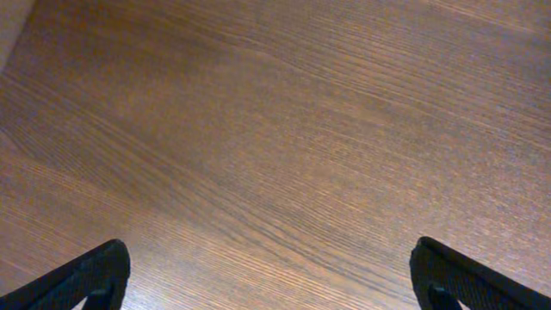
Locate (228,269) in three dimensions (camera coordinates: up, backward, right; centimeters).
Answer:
(-10.2, -25.2, -4.3)

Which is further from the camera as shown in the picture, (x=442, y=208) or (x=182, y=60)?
(x=182, y=60)

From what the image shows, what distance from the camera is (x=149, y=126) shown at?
0.913 ft

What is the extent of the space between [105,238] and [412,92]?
1.059 ft

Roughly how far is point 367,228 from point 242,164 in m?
0.127

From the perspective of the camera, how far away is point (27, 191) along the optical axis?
0.913ft

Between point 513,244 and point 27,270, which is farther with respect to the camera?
point 27,270

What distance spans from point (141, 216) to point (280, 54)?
20.7 centimetres

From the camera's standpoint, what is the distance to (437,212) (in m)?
0.244

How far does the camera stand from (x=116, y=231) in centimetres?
26.5

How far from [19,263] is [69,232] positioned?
56mm

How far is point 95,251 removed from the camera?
7.7cm

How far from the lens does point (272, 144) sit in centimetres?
26.5

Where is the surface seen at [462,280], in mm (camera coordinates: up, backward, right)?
(-32, -72, 48)

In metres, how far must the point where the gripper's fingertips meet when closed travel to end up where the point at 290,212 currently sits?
0.161

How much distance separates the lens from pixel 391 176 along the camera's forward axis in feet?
0.827

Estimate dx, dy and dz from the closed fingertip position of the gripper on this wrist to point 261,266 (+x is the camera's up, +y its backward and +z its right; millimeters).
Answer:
(-66, -155, -13)

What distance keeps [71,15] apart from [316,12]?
26.8cm

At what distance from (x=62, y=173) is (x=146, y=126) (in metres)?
0.098

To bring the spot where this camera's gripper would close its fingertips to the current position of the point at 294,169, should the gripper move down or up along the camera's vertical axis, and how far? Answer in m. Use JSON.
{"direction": "up", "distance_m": 0.021}

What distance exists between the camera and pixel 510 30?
0.262 m

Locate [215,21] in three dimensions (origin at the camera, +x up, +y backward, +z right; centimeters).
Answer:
(13.9, -28.9, -6.3)

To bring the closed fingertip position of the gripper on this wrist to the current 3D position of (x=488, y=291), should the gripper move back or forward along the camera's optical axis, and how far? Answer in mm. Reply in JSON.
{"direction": "back", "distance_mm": 30}

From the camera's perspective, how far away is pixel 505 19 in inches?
10.40

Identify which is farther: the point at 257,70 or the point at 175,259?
the point at 257,70
